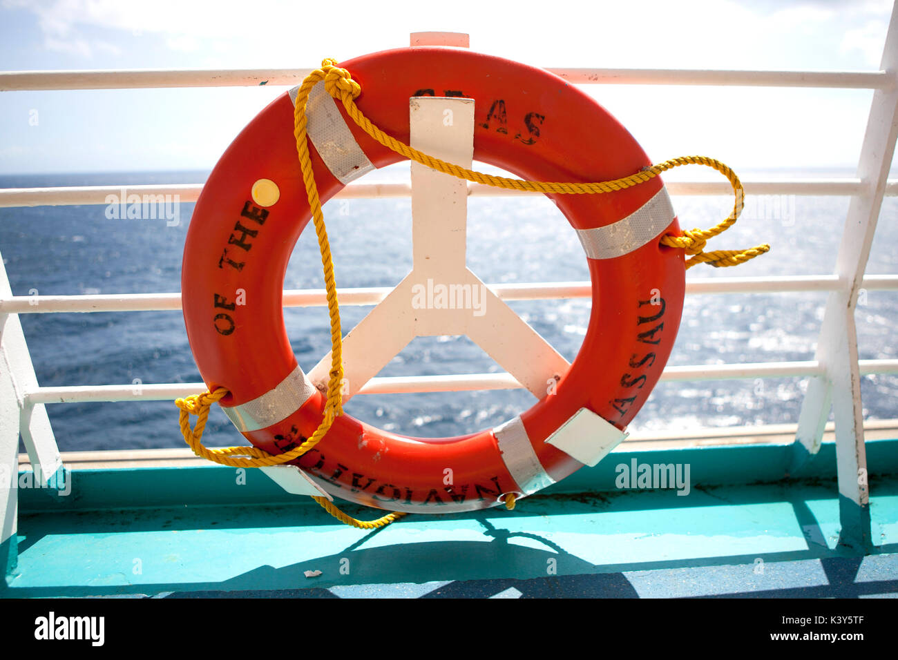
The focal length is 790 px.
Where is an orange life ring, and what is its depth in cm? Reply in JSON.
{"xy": [505, 140], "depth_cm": 115.6}
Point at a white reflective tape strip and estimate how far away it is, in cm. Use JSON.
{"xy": [333, 137], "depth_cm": 112.7}
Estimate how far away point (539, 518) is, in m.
1.412
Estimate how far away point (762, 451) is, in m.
1.517
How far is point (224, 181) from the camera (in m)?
1.123
